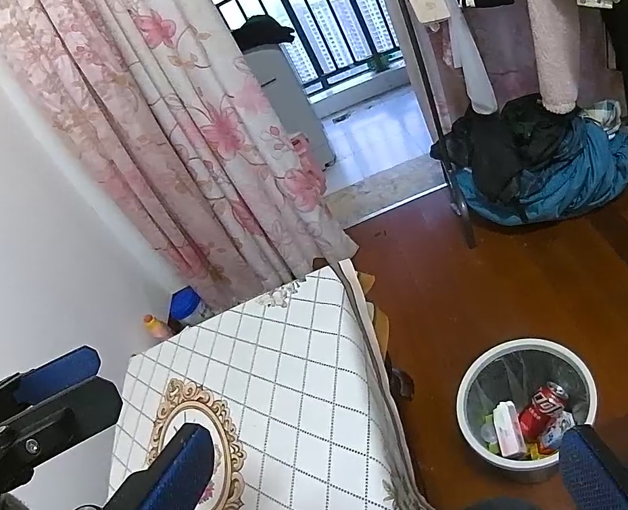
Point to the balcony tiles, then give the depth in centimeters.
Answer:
(376, 140), 205.6 centimeters

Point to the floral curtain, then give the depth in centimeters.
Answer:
(132, 73), 101.8 centimeters

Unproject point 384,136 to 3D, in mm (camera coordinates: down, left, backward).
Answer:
(-610, -343, -2056)

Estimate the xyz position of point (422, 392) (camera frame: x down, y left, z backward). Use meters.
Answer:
(0.339, -0.264, -0.976)

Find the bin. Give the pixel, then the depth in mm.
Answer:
(526, 417), 659 mm

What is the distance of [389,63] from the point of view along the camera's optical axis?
249.7 cm

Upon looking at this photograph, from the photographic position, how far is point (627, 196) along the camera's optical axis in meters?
1.08

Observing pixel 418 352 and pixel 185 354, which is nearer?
pixel 185 354

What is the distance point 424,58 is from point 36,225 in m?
1.21

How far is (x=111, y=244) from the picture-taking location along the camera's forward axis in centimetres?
137.1

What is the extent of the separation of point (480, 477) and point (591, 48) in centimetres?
140.8

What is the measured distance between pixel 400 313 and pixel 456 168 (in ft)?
1.64

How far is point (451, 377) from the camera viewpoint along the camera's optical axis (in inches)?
37.97

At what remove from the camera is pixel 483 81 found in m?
1.04

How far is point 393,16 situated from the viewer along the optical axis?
1.14m

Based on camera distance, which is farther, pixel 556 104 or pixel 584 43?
pixel 584 43

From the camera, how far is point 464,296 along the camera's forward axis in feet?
3.70

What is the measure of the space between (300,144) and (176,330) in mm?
960

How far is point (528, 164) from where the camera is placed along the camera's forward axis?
1042 mm

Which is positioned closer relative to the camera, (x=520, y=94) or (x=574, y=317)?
(x=574, y=317)
